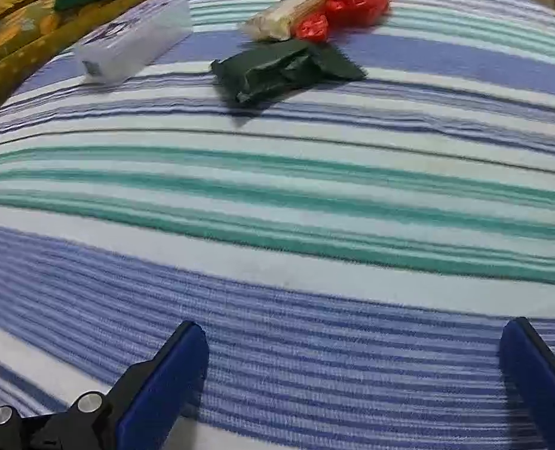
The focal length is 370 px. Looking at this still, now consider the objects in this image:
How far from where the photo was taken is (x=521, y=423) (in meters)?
0.085

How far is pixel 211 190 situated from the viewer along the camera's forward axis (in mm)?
162

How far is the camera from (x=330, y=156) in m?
0.164

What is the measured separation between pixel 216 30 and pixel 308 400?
277 mm

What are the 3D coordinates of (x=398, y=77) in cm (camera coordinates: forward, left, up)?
(19.6, -6.9, 8.8)

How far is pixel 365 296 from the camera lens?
12.2 centimetres

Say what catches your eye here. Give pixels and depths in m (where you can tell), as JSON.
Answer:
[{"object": "striped bed sheet", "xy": [331, 196], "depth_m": 0.150}, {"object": "dark green wrapper", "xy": [284, 68], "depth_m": 0.189}, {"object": "clear plastic box", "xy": [135, 41]}, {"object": "pale yellowish wrapper", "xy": [281, 15], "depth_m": 0.228}]

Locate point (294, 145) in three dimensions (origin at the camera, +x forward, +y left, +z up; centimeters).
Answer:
(17.2, -0.8, 3.8)

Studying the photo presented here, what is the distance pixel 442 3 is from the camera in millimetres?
269

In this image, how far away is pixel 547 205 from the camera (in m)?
0.130

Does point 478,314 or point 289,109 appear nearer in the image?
point 478,314

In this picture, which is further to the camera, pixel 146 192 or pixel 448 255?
pixel 146 192

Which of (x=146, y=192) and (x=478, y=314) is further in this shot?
(x=146, y=192)

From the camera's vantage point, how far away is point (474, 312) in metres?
0.111

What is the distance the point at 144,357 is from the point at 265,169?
95mm

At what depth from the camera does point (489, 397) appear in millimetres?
93

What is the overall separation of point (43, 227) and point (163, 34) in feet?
0.568
